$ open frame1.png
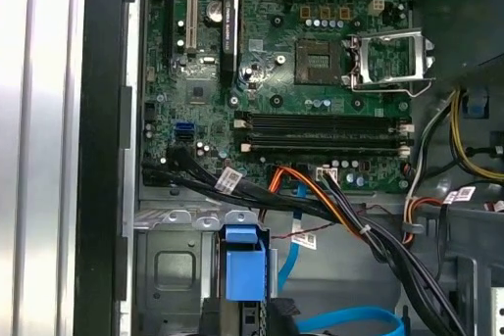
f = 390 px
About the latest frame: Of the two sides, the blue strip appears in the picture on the right.
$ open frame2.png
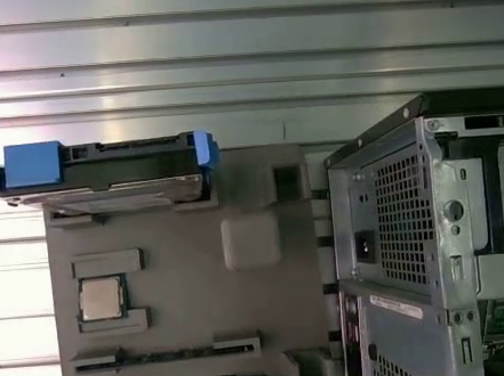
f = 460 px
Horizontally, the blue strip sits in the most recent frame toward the left.
